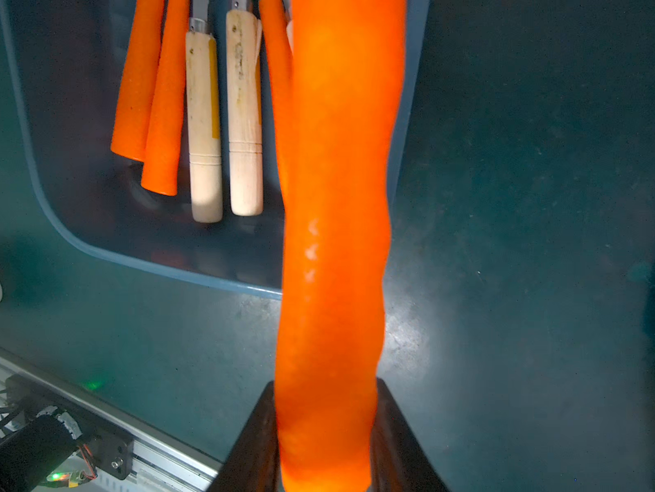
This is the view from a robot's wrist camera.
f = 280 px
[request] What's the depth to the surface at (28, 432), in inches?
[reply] Approx. 12.0 in.
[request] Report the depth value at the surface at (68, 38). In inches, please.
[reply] Approx. 6.8 in.
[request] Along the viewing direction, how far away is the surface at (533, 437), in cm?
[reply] Approx. 23.1 cm.
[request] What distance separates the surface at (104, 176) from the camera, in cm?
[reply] Approx. 21.0 cm.
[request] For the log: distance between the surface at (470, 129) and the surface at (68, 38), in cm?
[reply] Approx. 27.6 cm.
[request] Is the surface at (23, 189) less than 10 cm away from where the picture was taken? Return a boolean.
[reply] False
